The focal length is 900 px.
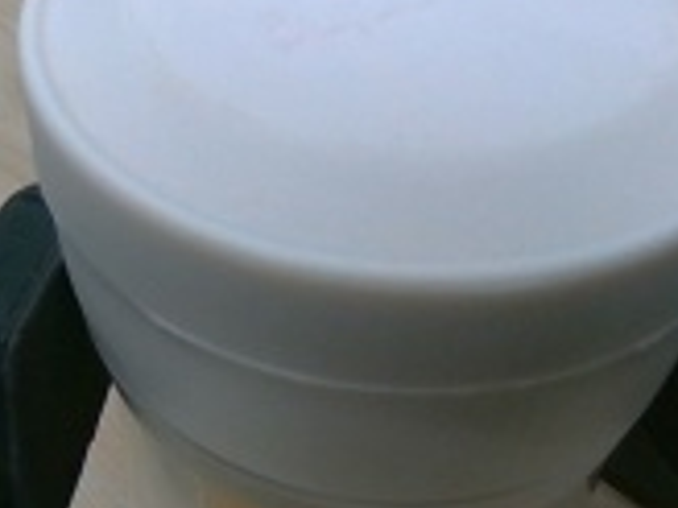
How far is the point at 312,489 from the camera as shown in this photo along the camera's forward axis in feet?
0.19

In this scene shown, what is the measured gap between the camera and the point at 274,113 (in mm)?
49

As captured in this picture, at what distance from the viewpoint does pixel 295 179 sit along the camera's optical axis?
4.6cm

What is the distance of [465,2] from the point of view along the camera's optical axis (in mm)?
55

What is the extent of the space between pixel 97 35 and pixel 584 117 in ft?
0.09

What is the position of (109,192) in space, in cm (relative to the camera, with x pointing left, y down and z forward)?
(1.2, -0.3, 4.6)

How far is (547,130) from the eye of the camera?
49 mm

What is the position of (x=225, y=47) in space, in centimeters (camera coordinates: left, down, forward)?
(0.7, -1.2, 5.2)

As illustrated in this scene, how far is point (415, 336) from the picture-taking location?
0.05 metres

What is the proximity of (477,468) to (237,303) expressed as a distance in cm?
1.9

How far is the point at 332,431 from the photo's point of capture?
0.171ft

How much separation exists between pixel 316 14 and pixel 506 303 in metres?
0.02

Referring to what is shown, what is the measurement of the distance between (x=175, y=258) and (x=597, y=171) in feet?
0.07

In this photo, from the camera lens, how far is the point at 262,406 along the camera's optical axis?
52mm

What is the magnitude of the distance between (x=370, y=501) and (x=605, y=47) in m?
0.03

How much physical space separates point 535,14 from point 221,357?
2.8 cm

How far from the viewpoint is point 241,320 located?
0.05 meters

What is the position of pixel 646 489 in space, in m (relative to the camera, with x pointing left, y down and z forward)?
(-0.057, 0.043, 0.175)
